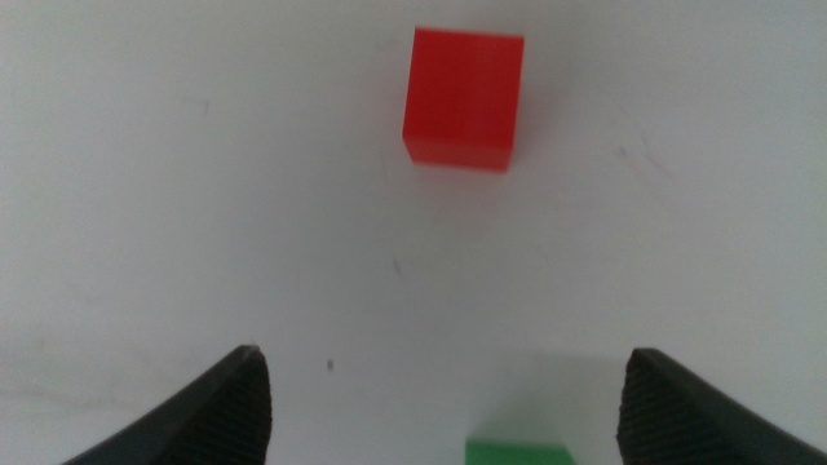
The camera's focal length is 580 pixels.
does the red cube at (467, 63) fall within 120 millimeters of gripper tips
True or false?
False
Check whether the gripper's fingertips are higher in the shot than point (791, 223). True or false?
False
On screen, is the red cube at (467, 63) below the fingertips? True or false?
False
